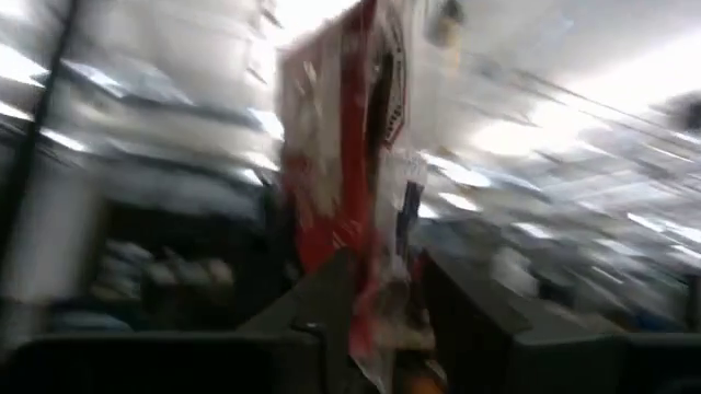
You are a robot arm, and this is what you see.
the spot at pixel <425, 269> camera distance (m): 0.100
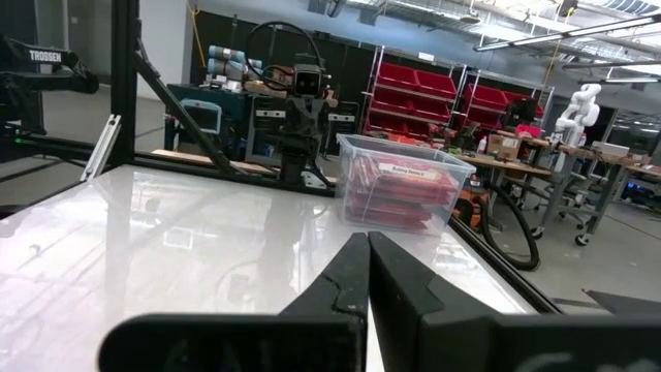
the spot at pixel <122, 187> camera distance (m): 0.567
